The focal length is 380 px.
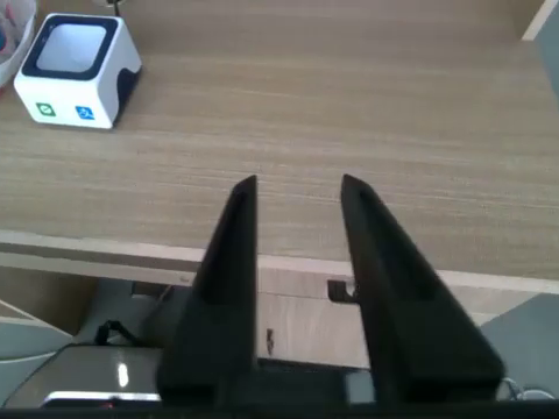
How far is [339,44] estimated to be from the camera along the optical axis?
0.505m

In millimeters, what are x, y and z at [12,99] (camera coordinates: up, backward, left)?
(131, -438, 318)

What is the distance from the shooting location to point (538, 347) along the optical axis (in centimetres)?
105.4

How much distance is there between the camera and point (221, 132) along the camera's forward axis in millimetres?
419

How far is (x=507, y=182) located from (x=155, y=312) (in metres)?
0.892

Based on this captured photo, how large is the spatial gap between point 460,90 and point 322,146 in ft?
0.649

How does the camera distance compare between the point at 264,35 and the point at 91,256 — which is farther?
the point at 264,35

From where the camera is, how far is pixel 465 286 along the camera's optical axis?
1.288 feet

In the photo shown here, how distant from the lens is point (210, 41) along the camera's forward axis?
19.79 inches

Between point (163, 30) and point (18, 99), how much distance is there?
0.670 ft

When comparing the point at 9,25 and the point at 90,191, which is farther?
the point at 9,25

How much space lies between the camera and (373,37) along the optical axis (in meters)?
0.513

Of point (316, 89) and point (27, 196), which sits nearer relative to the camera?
point (27, 196)

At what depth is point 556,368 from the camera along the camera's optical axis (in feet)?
3.402

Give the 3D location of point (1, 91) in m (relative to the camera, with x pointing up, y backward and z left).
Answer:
(0.143, -0.444, 0.335)

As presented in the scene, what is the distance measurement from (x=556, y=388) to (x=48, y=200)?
4.149ft

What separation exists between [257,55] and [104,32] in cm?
18.4

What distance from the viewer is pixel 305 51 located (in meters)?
0.496

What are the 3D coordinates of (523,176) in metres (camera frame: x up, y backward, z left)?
(0.035, -0.408, -0.257)

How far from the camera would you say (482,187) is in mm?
398

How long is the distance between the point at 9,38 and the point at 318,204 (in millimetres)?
437
